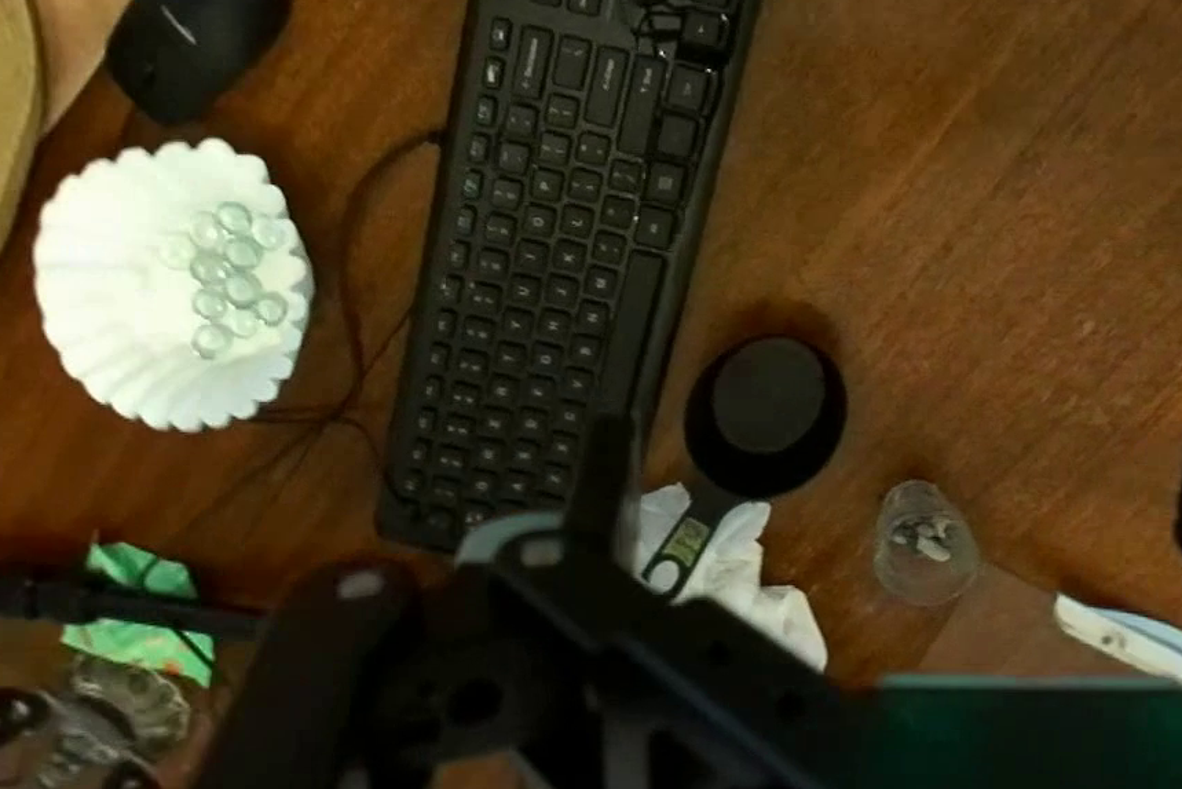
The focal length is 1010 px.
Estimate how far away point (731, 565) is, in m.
0.555
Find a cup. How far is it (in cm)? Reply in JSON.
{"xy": [926, 544], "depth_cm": 52.3}
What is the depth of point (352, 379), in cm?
57.0
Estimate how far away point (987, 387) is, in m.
0.535
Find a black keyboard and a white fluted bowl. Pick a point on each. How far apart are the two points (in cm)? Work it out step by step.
Black keyboard: pixel (570, 179), depth ≈ 50.8 cm
White fluted bowl: pixel (136, 289), depth ≈ 55.2 cm
Gap in the image plane ≈ 24.9 cm
Depth gap = 55.2 - 50.8 = 4.4 cm
Straight-line distance = √(gap in the image plane² + depth gap²) = √(24.9² + 4.4²) = 25.3 cm
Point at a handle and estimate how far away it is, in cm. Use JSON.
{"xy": [685, 545], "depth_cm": 53.4}
